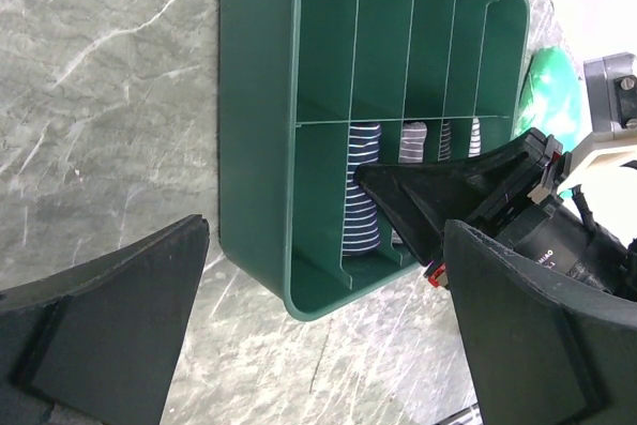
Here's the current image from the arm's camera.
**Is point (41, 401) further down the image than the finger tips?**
Yes.

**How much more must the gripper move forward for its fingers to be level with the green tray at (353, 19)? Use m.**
Approx. 0.154 meters.

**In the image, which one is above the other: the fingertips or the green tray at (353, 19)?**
In the image, the green tray at (353, 19) is above the fingertips.

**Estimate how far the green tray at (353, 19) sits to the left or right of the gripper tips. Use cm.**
Maybe 1.2 centimeters right.

